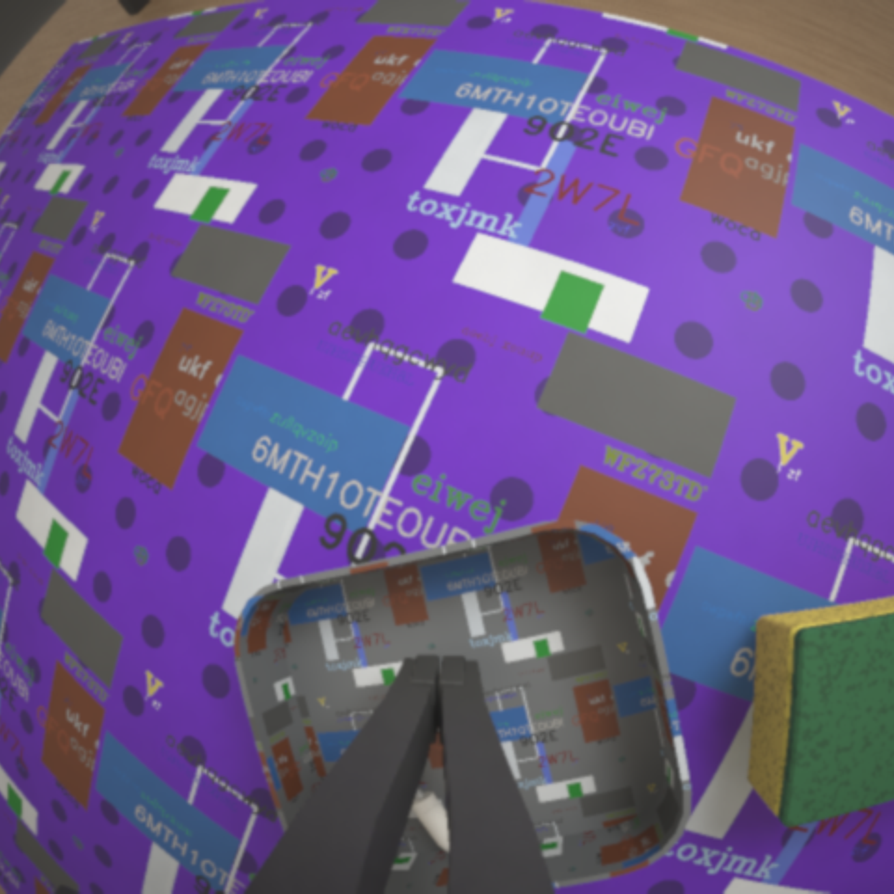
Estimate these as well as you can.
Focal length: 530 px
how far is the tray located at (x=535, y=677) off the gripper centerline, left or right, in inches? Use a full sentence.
The lateral offset of the tray located at (x=535, y=677) from the gripper fingertips is 1.1 in to the right.
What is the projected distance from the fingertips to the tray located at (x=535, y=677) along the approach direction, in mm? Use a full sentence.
To be level with the tray located at (x=535, y=677), the gripper must still advance 7 mm.
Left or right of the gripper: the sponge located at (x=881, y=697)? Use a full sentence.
The sponge located at (x=881, y=697) is positioned to the gripper's right.
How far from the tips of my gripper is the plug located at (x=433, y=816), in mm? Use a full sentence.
Right now, the plug located at (x=433, y=816) is 48 mm from the gripper tips.
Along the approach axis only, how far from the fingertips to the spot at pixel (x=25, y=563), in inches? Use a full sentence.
To be level with the spot at pixel (x=25, y=563), the gripper must still advance 2.1 in.
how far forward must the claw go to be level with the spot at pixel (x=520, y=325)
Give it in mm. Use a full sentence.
The along-axis distance from the fingertips to the spot at pixel (x=520, y=325) works out to 38 mm.
